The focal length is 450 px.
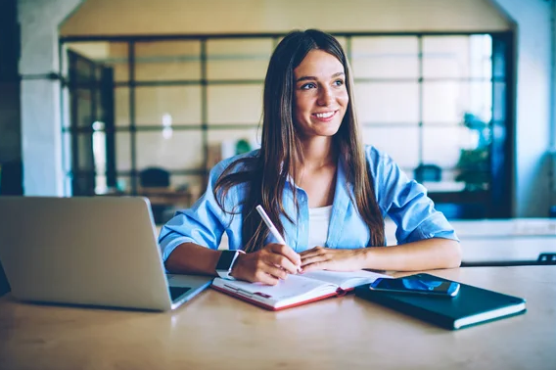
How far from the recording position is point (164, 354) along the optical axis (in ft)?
2.33

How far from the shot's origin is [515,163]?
655cm

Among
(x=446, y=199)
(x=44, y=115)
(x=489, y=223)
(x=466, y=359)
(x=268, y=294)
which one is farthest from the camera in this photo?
(x=44, y=115)

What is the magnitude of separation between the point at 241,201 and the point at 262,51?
6.64 metres

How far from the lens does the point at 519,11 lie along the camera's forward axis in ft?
20.9

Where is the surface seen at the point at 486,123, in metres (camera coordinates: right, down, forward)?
(3.17, -0.93, 6.87)

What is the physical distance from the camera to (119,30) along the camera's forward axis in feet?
22.0

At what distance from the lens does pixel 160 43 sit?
8.10 metres

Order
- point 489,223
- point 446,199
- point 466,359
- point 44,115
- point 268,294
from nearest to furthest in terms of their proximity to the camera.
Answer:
1. point 466,359
2. point 268,294
3. point 489,223
4. point 446,199
5. point 44,115

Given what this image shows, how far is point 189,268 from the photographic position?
122 cm

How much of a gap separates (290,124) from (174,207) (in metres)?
6.09

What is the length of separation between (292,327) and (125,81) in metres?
7.32

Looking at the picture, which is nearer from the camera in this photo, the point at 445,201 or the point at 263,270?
the point at 263,270

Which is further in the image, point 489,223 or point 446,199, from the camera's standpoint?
point 446,199

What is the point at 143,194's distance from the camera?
7.68 meters

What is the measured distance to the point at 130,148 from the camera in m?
7.68

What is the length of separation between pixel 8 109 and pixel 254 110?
145 inches

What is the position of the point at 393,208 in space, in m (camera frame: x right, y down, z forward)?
(0.39, 0.08, 1.53)

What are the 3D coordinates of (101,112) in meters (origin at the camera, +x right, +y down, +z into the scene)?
(-2.93, -1.21, 7.55)

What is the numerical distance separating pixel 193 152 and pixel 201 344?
23.8ft

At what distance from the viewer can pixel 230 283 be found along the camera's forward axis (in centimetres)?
107

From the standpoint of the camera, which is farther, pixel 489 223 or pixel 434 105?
pixel 434 105

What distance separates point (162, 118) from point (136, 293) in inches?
289
